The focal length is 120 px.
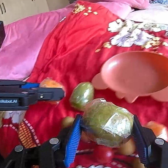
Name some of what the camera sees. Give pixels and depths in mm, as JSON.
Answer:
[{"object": "plastic-wrapped green fruit", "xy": [108, 125], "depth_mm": 94}, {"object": "pink blanket", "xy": [27, 39], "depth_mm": 414}, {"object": "red tomato", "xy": [105, 153], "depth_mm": 140}]

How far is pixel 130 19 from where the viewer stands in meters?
0.638

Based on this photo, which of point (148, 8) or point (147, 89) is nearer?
point (147, 89)

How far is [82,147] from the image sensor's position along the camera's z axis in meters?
0.172

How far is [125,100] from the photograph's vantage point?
199 millimetres

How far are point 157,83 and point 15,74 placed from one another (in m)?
0.417

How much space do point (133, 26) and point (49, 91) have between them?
48.1cm

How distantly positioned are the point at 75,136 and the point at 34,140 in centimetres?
14.6

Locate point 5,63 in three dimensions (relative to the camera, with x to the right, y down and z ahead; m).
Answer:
(-0.278, -0.073, 0.365)

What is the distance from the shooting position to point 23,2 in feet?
6.066

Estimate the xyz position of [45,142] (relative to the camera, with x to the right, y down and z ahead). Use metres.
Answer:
(-0.028, 0.040, 0.076)

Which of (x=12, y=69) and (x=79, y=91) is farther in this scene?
(x=12, y=69)

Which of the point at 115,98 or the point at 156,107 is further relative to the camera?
the point at 115,98

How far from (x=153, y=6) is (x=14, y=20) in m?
2.254

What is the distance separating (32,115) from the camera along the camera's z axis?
235 mm

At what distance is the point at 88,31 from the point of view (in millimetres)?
448

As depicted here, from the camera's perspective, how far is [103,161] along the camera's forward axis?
13.7 cm

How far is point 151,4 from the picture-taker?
107.6cm
